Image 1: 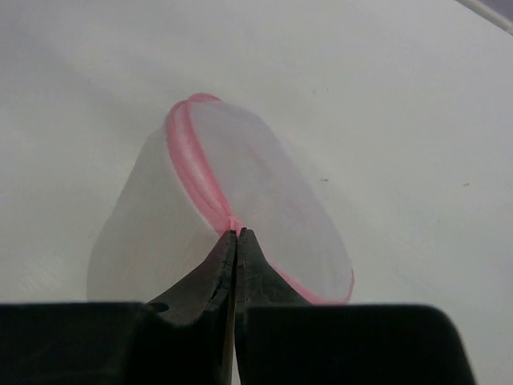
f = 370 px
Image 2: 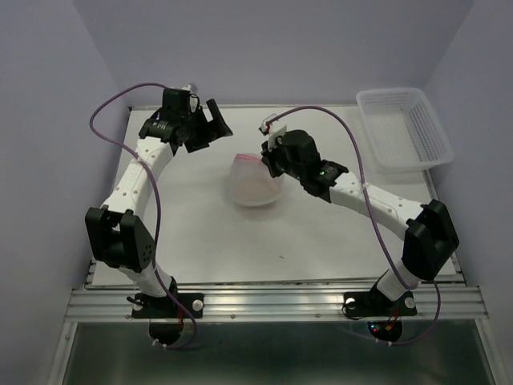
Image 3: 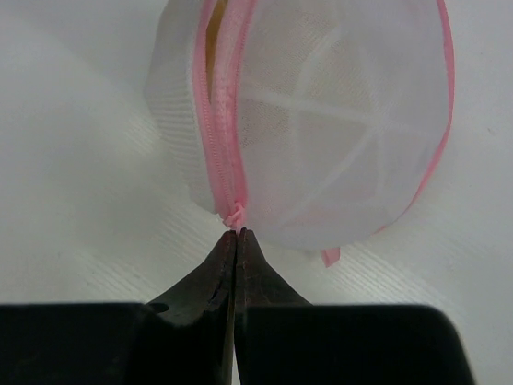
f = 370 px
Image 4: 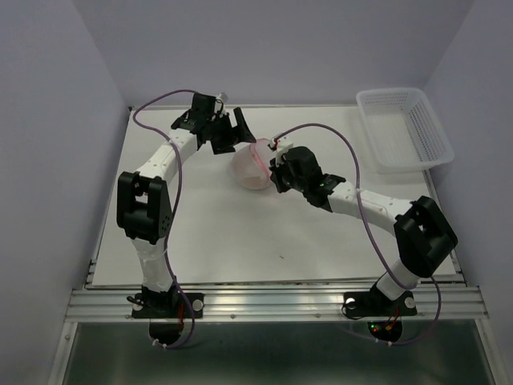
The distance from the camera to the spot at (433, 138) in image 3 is 26.7 cm.
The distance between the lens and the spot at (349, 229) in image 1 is 35.2 cm.
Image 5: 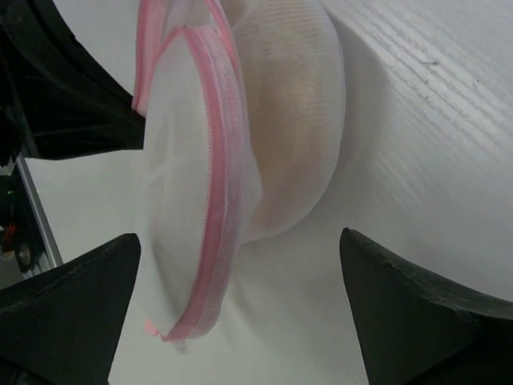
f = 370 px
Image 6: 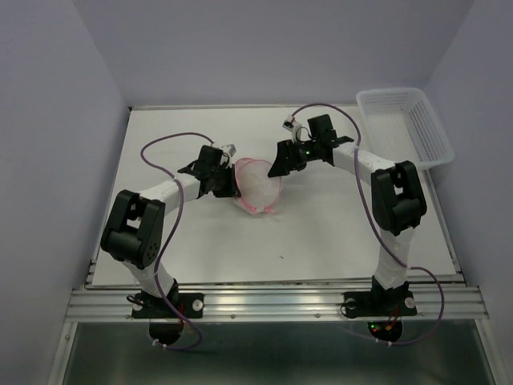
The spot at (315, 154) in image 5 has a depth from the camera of 17.9 cm.
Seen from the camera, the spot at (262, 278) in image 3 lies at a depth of 9.3 cm.
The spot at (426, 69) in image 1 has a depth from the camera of 40.1 cm.
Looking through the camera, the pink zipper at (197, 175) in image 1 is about 36.2 cm away.
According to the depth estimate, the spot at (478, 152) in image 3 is 26.9 cm from the camera.
